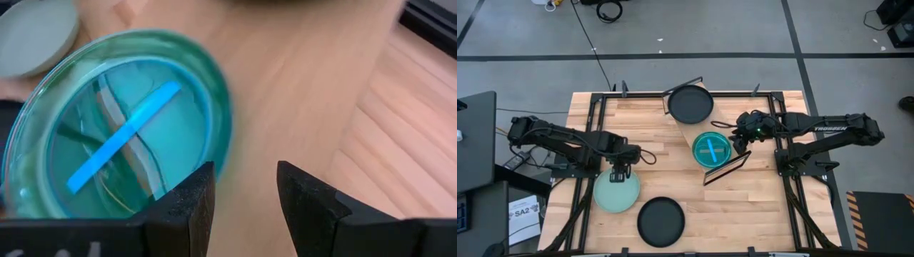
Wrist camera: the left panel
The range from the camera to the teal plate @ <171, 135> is 6 in.
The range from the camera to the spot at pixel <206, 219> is 3 in.
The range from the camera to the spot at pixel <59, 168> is 6 in.
